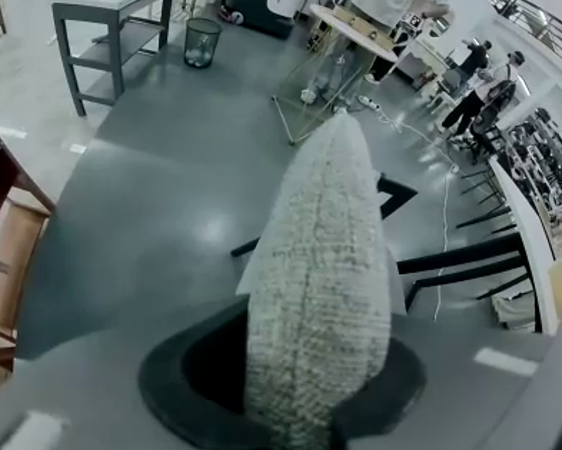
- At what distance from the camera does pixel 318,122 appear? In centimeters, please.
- Roughly 137.1 cm.
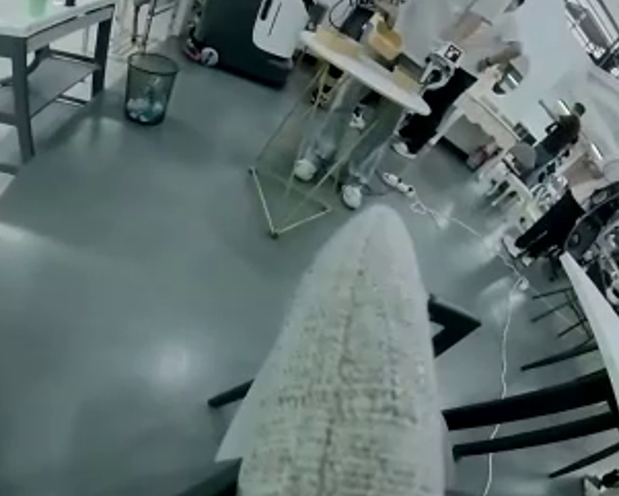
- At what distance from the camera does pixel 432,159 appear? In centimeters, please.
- Roughly 324.6 cm.
